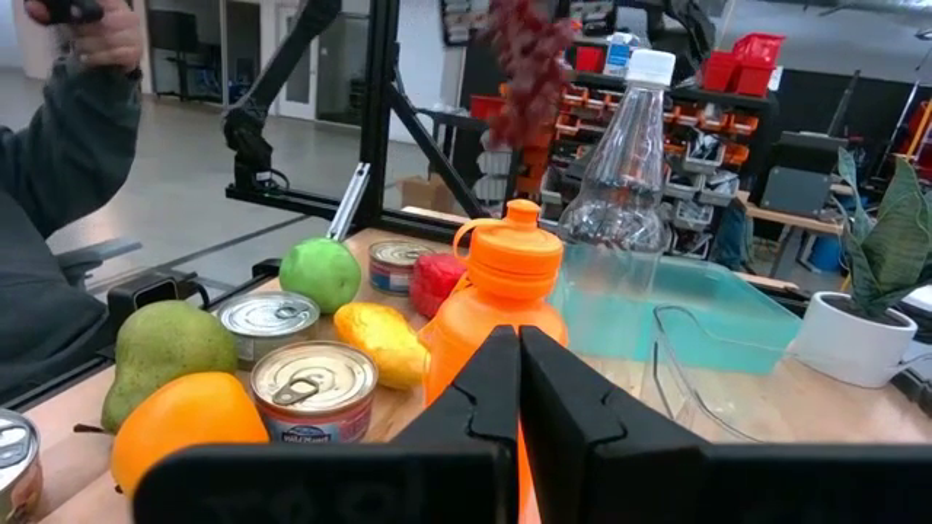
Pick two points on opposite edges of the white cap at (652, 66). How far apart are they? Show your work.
Physical size ~ 3.1 cm
Opposite edges: (628, 63), (673, 70)
Size in the image = sqrt((673 - 628)**2 + (70 - 63)**2) = 46 px
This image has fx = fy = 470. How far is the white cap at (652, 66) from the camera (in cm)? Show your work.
Depth = focal length * physical size / size in the image = 470 * 3.1 / 46 = 31.7 cm
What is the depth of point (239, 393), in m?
0.28
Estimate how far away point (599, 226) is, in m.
0.36
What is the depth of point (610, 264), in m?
0.36
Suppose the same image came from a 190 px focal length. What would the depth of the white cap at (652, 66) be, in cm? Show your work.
Depth = focal length * physical size / size in the image = 190 * 3.1 / 46 = 12.8 cm
